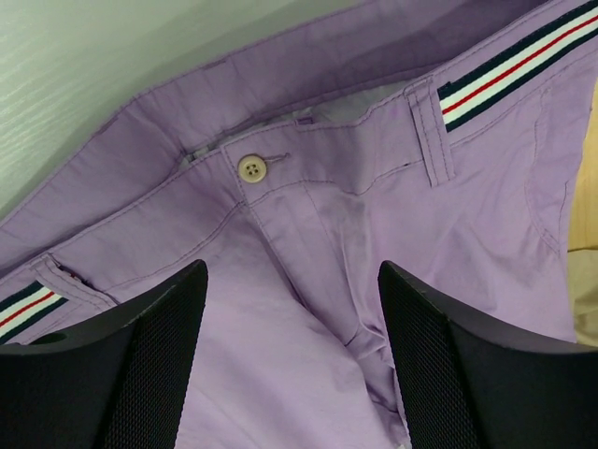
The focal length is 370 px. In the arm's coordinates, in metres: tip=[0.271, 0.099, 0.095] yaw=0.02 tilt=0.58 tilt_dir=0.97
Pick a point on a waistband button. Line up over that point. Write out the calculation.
Waistband button: at (251, 167)
Going straight down, the gripper lands at: (249, 212)
Error right in the picture ≈ 0.002 m
Error up in the picture ≈ 0.026 m
Picture right, in the arm's axes = (cos(yaw), sin(yaw)) = (cos(0.02), sin(0.02)) = (1.000, 0.020)
Picture up, in the arm's axes = (-sin(yaw), cos(yaw)) = (-0.020, 1.000)
Move = error right × picture right + error up × picture up = 0.002 × (1.000, 0.020) + 0.026 × (-0.020, 1.000) = (0.001, 0.026) m
Goal = tip + move = (0.271, 0.099) + (0.001, 0.026) = (0.272, 0.125) m
Length of the move = √(0.001² + 0.026²) = 0.026 m
Lined up already (within 0.02 m)? 0.026 ≥ 0.02, so no
